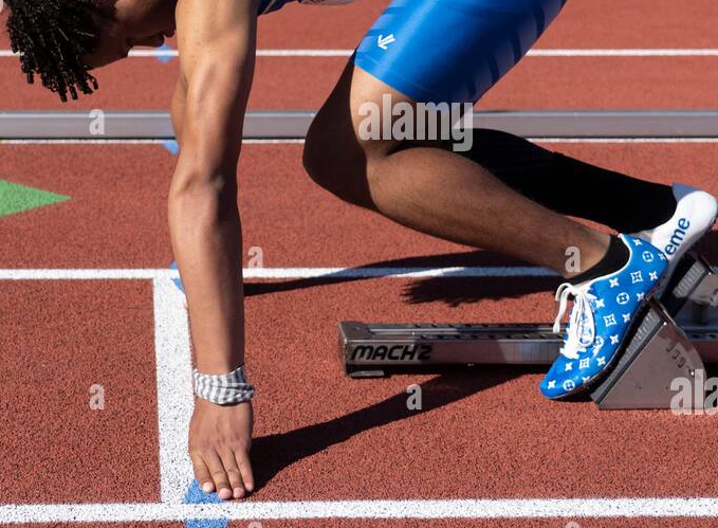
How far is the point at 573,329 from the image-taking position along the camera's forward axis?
3.68 meters

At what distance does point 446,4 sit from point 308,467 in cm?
111

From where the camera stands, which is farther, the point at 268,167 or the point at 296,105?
the point at 296,105

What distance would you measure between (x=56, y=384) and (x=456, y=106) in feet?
4.12

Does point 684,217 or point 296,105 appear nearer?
point 684,217

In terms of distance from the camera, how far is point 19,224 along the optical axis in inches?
199

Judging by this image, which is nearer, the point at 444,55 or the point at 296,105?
the point at 444,55

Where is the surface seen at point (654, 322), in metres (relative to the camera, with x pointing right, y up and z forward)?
(0.73, -0.14, 3.69)

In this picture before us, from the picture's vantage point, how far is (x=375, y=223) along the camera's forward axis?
517cm

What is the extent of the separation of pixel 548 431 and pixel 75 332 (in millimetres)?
1386

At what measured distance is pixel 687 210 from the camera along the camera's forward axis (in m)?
3.95

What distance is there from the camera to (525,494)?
3319 millimetres

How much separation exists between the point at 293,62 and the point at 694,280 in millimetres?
3943

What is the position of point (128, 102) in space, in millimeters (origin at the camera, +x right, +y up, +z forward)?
(-1033, 725, 6731)

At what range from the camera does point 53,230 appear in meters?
5.01

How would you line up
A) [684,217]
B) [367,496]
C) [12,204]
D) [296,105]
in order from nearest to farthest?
1. [367,496]
2. [684,217]
3. [12,204]
4. [296,105]

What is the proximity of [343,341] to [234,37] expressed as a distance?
3.67 feet

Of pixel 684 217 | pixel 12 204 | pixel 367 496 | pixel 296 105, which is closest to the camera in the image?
pixel 367 496

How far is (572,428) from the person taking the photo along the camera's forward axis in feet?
11.9

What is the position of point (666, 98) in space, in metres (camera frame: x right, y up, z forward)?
(1.42, 0.76, 6.86)

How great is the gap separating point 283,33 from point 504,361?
4700 mm

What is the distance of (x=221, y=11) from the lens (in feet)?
10.0

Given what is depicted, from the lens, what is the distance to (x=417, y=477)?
3.41 metres
